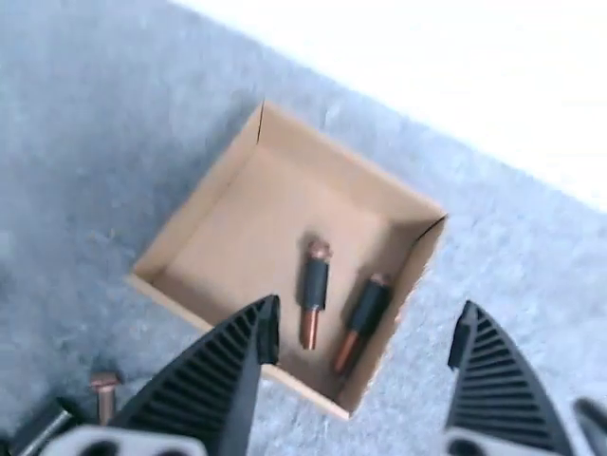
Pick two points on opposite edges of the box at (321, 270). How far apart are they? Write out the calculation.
True size ~ 15.2 cm
Endpoints: (194, 191), (398, 318)
Size in the image = sqrt((398 - 194)**2 + (318 - 191)**2) = 240 px
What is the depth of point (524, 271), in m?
0.34
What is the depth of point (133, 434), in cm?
7.3
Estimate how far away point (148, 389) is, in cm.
8.5
